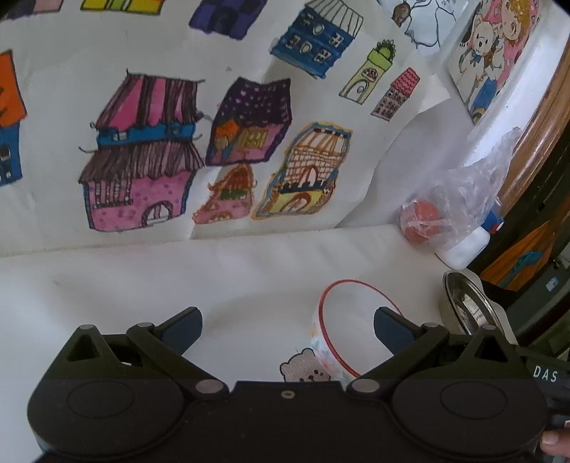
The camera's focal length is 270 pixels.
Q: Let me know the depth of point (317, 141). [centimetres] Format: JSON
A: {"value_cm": 21.1}
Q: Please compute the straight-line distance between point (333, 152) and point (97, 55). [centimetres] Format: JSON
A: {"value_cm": 20.6}
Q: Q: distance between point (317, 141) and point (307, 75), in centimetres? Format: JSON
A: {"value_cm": 6.4}
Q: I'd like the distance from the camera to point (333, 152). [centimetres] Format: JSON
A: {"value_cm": 23.4}
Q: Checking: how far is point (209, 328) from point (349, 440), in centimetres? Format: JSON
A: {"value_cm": 13.9}
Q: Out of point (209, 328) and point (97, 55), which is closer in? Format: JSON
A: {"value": "point (97, 55)"}
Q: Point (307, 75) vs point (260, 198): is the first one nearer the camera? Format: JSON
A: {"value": true}
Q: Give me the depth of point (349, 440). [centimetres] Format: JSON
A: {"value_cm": 4.1}
